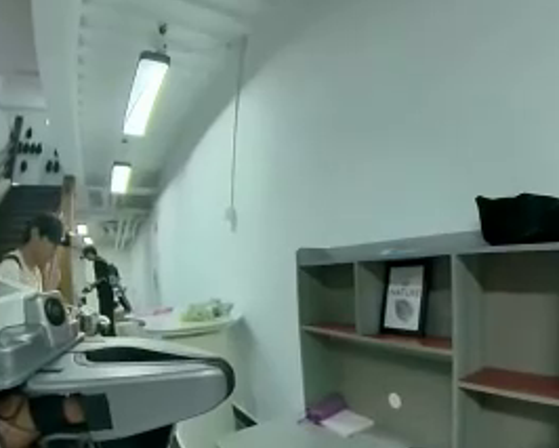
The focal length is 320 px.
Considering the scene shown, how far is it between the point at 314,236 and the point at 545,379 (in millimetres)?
952

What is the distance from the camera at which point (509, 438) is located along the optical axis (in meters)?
0.48

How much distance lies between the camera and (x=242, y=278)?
1860 millimetres

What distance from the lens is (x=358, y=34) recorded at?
3.845ft

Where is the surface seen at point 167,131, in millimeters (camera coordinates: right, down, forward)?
(-1249, -1012, 3727)

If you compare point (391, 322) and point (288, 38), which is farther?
point (288, 38)

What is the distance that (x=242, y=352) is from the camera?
183.1 cm

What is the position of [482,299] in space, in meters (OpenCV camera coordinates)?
(0.443, 0.160, 0.595)

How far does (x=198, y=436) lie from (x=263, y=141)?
1488 millimetres

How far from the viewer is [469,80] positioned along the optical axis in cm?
71.5

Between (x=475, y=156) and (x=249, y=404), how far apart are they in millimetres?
1767

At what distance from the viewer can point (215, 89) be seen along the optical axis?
2.74 metres

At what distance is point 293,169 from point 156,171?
3746 millimetres

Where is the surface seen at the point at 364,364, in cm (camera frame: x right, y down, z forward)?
(25.6, 45.6, 94.8)

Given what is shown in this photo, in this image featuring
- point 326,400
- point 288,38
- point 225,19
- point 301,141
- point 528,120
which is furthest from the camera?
point 225,19

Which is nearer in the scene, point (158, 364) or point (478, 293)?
point (158, 364)

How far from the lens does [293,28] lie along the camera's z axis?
167.9cm

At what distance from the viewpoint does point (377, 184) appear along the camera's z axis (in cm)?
97.4

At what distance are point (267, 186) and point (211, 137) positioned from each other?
1178mm

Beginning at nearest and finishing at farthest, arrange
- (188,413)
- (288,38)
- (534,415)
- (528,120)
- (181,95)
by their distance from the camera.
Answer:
1. (188,413)
2. (534,415)
3. (528,120)
4. (288,38)
5. (181,95)

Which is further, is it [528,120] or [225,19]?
[225,19]

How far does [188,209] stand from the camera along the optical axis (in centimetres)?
304.4

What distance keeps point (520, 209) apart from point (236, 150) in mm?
1806
